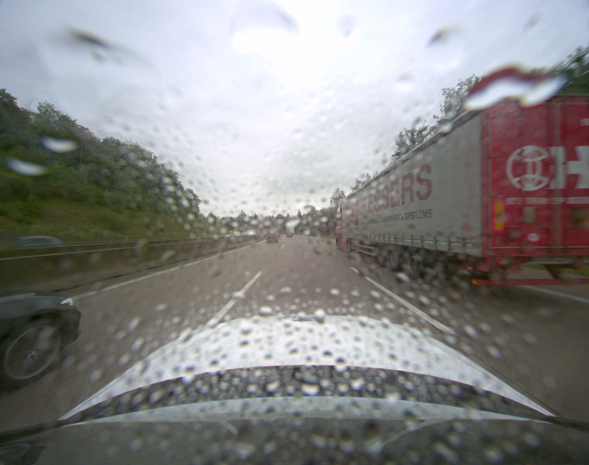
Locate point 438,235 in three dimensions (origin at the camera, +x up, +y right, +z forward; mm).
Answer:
(-113, 3460, 5468)

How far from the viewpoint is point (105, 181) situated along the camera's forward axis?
2513 inches

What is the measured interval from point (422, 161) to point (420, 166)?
161 mm

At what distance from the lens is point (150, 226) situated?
48342 mm

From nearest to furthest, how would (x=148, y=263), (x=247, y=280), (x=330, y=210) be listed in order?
(x=247, y=280) → (x=148, y=263) → (x=330, y=210)

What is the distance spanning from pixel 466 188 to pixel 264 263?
8.73 metres

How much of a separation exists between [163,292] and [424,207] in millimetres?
7378

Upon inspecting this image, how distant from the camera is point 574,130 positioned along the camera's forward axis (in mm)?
3453

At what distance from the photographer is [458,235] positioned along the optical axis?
4636 millimetres

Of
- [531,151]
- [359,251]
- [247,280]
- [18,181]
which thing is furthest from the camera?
[18,181]

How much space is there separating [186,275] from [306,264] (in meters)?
5.01

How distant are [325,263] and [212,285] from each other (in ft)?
18.6

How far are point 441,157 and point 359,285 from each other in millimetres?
3804

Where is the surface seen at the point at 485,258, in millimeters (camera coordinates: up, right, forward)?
(-470, 3207, 3787)

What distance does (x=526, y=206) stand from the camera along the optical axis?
342cm

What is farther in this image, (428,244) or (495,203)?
(428,244)

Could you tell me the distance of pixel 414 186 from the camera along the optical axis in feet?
21.8

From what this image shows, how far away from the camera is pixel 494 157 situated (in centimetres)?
369

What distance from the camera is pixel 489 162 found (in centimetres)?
372

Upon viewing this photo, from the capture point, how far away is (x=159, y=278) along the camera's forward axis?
7727 millimetres

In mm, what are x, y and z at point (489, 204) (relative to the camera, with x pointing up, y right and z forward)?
(441, 3242, 3740)

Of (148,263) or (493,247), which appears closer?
(493,247)

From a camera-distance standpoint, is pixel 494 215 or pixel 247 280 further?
pixel 247 280
